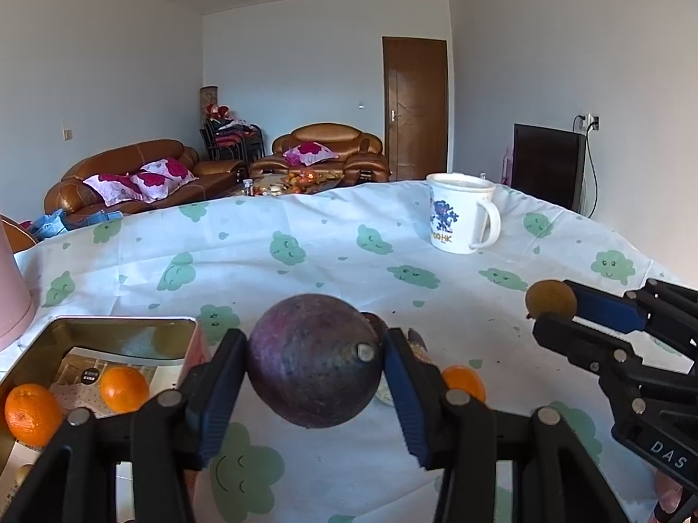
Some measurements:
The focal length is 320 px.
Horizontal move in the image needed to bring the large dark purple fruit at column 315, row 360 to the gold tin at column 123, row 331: left.
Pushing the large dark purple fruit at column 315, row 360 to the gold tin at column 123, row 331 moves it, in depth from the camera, farther
